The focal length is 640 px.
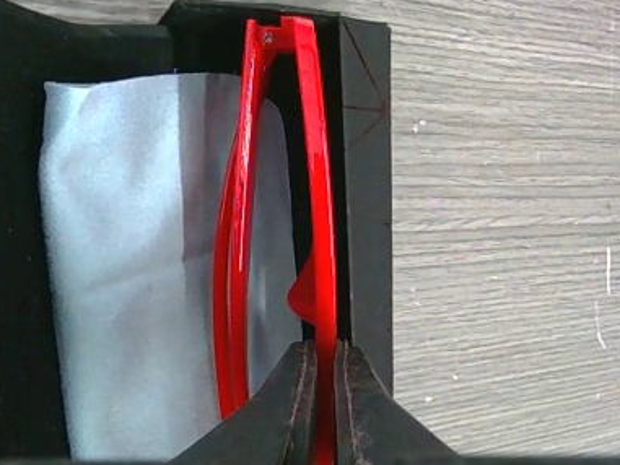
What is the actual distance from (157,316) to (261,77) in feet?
0.189

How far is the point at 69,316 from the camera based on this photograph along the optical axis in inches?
5.22

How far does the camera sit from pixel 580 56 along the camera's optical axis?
8.35 inches

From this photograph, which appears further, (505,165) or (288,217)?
(505,165)

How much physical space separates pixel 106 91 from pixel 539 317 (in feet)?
0.521

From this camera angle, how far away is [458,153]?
0.644 feet

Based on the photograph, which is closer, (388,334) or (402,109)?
(388,334)

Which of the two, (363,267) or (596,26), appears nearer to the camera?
(363,267)

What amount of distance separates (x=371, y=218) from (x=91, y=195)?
0.192ft

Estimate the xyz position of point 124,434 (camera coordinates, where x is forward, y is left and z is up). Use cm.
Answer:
(14.5, 4.3, -4.7)

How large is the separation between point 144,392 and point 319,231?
58 millimetres

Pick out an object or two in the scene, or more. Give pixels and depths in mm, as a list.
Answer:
- pale blue cloth [124, 260]: 140 mm
- red sunglasses [323, 212]: 125 mm

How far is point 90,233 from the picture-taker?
13.4cm

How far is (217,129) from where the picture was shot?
14.9 cm

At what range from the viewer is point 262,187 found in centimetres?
14.9

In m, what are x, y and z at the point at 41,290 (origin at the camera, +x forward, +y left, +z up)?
(0.126, 0.053, -0.011)

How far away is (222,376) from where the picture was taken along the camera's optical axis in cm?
14.6

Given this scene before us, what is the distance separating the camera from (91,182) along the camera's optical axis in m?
0.133
